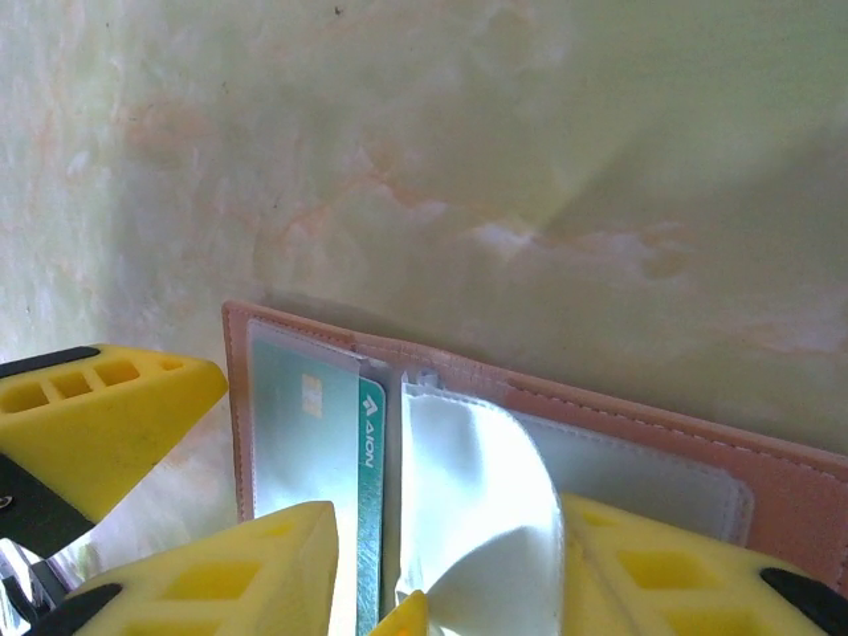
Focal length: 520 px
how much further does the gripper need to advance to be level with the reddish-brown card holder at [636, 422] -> It's 0.6 centimeters.
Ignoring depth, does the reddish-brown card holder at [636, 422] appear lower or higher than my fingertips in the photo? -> In the photo, the reddish-brown card holder at [636, 422] appears higher than the fingertips.
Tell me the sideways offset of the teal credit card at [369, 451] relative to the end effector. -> Around 1.6 centimeters to the left.
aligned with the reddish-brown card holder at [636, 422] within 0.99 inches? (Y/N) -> N
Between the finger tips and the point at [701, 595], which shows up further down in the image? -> In the image, the point at [701, 595] appears further down.
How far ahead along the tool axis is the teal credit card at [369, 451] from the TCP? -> 3.3 centimeters more.
